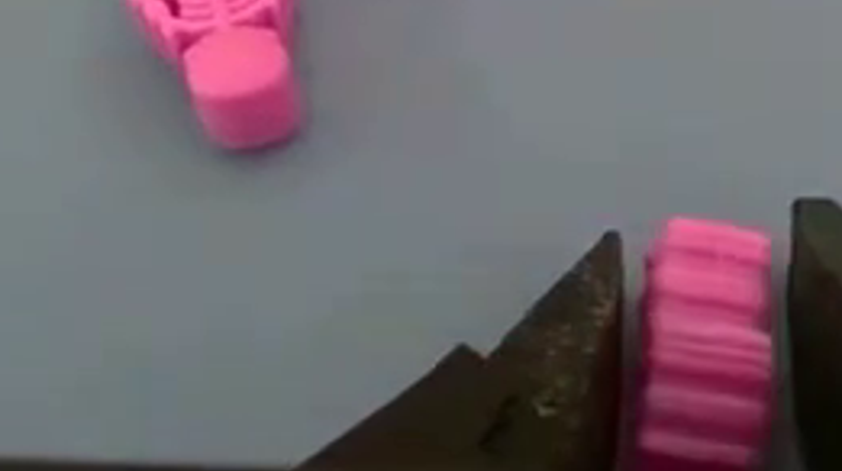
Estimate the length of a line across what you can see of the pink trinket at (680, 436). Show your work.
Real span ≈ 1.2 cm
Edge pixels: (632, 431), (767, 447)
Span in pixels = sqrt((767 - 632)^2 + (447 - 431)^2) = 136 px
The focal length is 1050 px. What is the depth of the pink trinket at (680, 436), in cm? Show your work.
Depth = focal length * real span / span in pixels = 1050 * 1.2 / 136 = 9.3 cm
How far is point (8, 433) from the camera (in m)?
0.10
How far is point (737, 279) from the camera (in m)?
0.10
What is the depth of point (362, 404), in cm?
10.1
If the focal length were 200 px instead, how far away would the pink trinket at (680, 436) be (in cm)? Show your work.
Depth = focal length * real span / span in pixels = 200 * 1.2 / 136 = 1.8 cm
